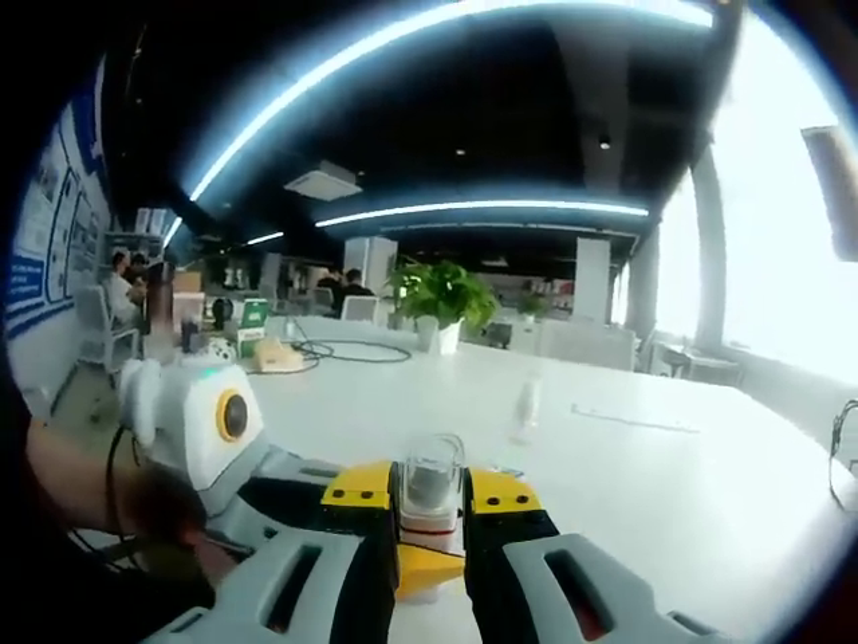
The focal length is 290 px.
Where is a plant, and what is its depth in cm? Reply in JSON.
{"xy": [443, 291], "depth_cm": 86.2}
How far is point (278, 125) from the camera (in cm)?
205.5
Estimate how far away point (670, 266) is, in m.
2.620
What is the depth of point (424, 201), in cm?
392.0
